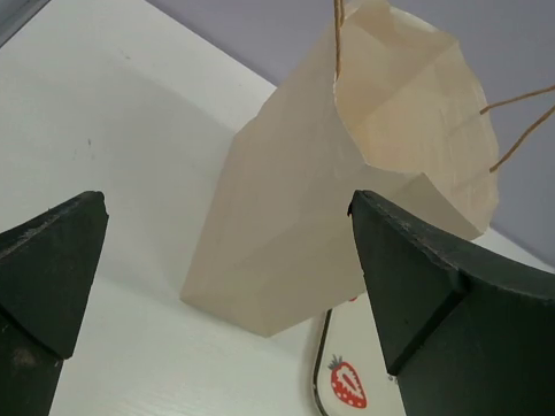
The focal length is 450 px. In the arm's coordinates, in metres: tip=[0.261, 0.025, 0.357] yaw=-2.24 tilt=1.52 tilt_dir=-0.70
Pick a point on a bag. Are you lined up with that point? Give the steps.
Bag: pixel (382, 113)
Where the gripper would land if lowered straight down: (43, 367)
Gap right in the image ≈ 0.301 m
Gap up in the image ≈ 0.285 m
Image right, in the arm's axes = (cos(yaw), sin(yaw)) = (cos(-2.24), sin(-2.24)) = (-0.620, -0.784)
Image up, in the arm's axes = (-sin(yaw), cos(yaw)) = (0.784, -0.620)
Move = gap right × image right + gap up × image up = 0.301 × (-0.620, -0.784) + 0.285 × (0.784, -0.620) = (0.037, -0.413) m
Goal = tip + move = (0.261, 0.025) + (0.037, -0.413) = (0.298, -0.388) m
Distance to move = √(0.037² + (-0.413)²) = 0.415 m
Lined up (within 0.02 m)? 0.415 ≥ 0.02, so no
